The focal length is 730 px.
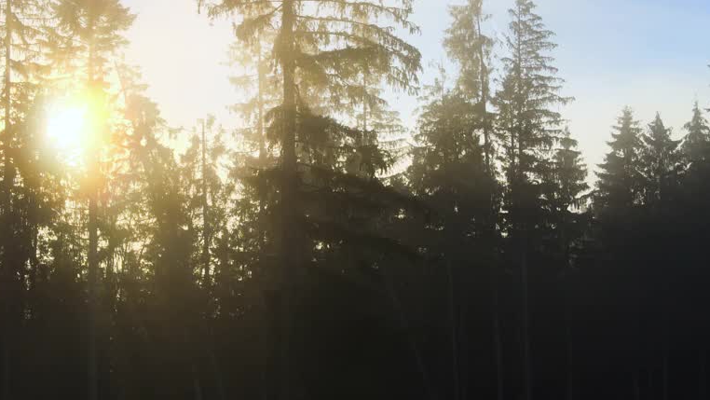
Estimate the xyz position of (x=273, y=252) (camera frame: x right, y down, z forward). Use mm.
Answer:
(-2026, 1279, 17872)

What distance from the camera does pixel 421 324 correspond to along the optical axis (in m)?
31.8

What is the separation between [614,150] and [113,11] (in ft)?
115

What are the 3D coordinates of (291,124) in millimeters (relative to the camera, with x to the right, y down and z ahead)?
(-1465, -1724, 16427)

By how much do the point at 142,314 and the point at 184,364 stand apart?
2.70 m

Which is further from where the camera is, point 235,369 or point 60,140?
point 235,369

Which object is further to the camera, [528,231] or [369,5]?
[528,231]

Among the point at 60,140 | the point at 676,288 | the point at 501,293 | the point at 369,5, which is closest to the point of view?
the point at 369,5

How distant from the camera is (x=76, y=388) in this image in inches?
1142

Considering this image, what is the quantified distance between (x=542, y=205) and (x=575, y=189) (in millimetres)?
6453

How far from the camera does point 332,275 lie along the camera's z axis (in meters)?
16.8

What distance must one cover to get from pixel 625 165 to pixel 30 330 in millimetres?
37086

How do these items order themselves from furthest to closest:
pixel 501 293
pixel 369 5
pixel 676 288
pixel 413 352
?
pixel 676 288 > pixel 501 293 > pixel 413 352 > pixel 369 5

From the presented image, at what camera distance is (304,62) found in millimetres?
16420

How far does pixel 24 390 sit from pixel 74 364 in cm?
210

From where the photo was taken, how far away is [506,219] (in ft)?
104

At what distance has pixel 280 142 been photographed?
1689 cm

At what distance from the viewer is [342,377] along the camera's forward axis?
67.4 ft

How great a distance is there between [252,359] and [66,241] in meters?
9.98

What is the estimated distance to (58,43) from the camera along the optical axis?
24.9m

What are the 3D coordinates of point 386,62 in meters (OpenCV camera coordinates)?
(0.69, -3.12, 16.54)

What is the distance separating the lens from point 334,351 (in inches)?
675

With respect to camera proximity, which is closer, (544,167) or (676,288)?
(544,167)
